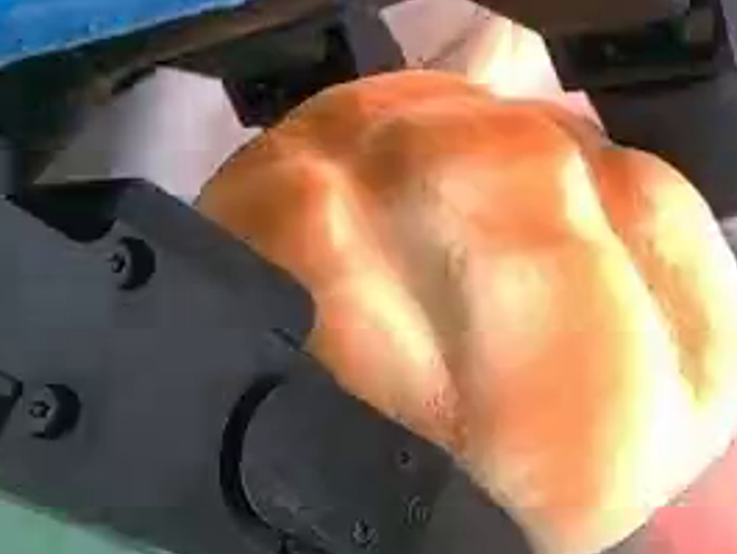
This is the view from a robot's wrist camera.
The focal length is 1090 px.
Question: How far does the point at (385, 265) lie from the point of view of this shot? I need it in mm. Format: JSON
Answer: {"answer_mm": 132}

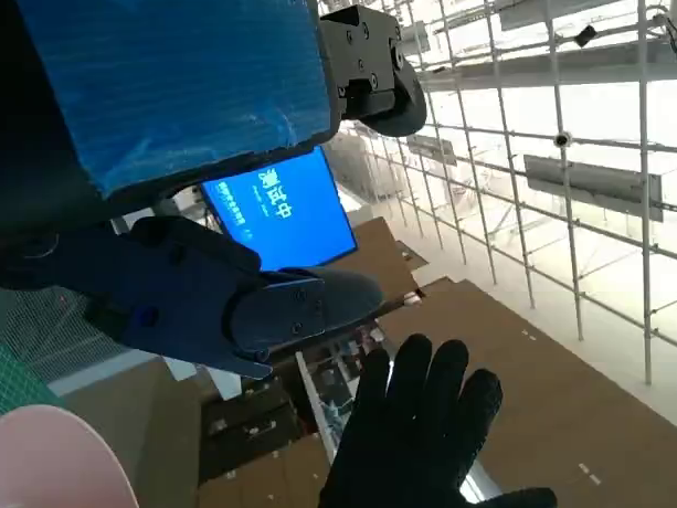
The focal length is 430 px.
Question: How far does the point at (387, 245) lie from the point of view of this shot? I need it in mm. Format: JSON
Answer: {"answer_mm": 4268}

